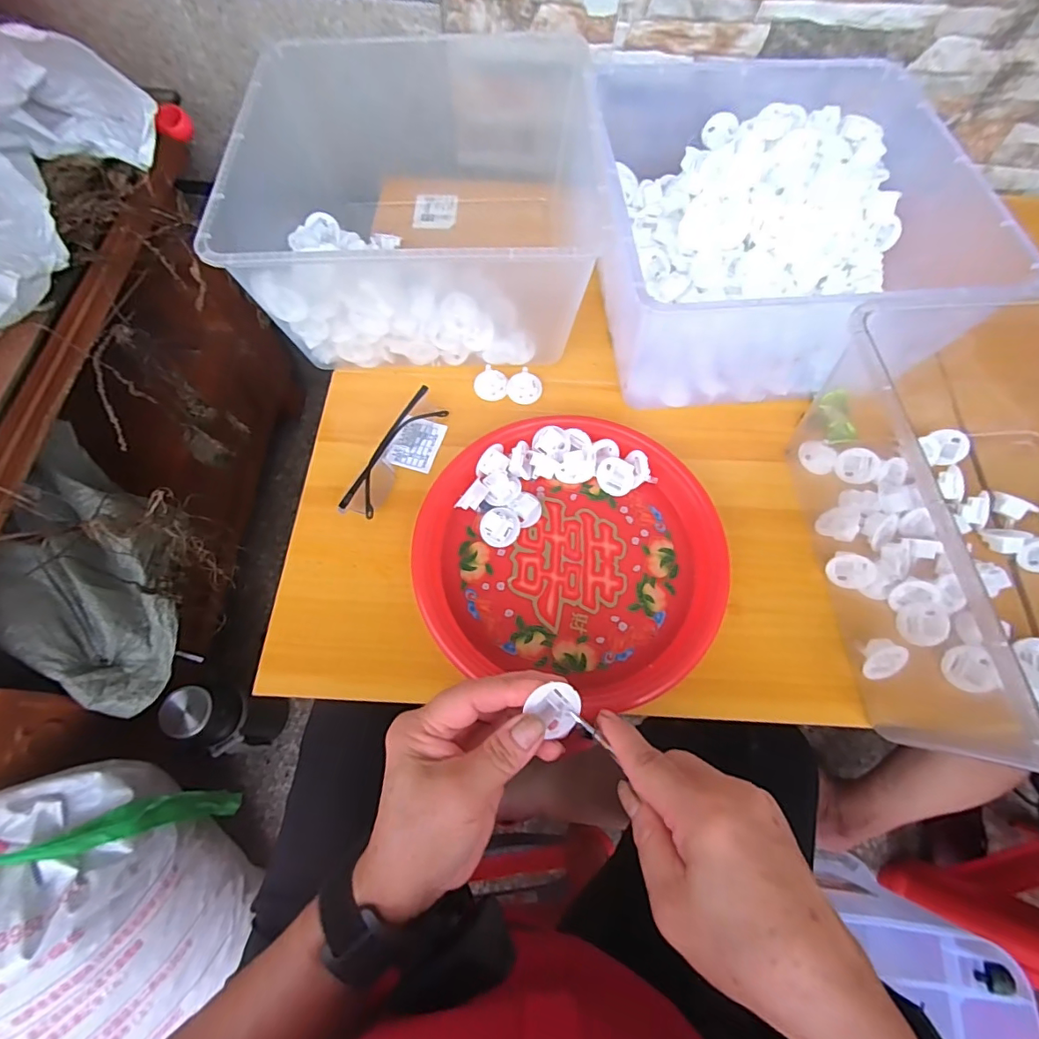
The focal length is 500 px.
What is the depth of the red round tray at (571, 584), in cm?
40.2
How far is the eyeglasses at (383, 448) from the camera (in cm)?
43.2
